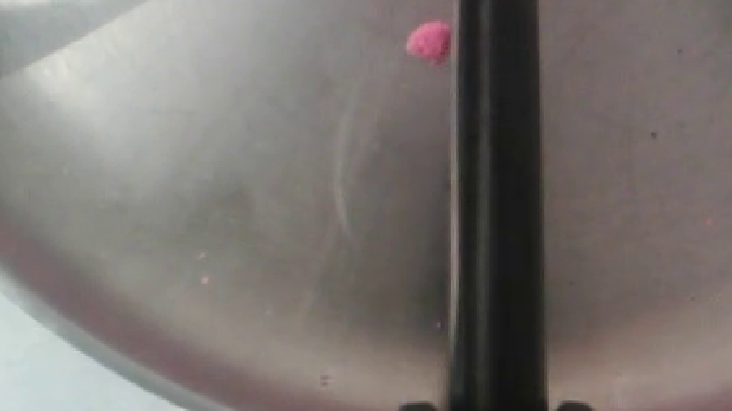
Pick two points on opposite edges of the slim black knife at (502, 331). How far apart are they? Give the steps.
True size: about 1.5 cm
Opposite edges: (451, 331), (545, 331)
Size in the image = 545 - 451 = 94 px
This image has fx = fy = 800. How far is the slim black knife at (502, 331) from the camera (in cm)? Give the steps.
Distance from the camera = focal length * true size / size in the image = 800 * 1.5 / 94 = 12.8 cm
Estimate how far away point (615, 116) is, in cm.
16.0
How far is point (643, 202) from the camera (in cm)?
16.2
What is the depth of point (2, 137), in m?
0.146
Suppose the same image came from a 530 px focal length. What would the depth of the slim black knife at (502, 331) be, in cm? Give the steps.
Distance from the camera = focal length * true size / size in the image = 530 * 1.5 / 94 = 8.5 cm
